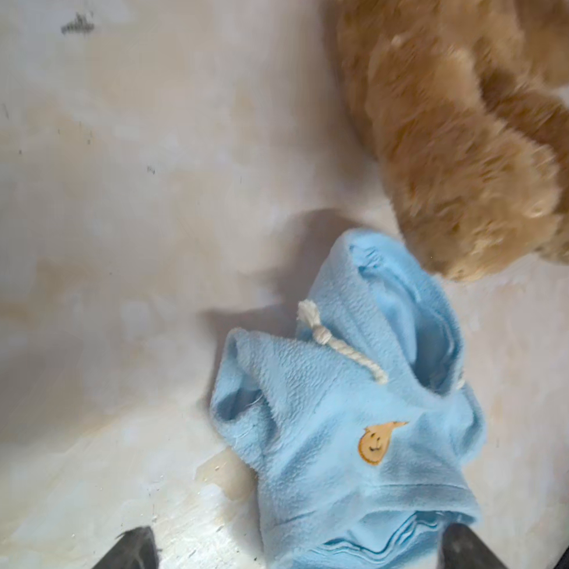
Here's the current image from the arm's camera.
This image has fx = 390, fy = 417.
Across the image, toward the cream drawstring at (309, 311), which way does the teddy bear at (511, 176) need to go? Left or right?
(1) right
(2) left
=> 2
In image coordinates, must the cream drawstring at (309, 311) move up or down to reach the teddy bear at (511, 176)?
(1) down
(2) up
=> 2
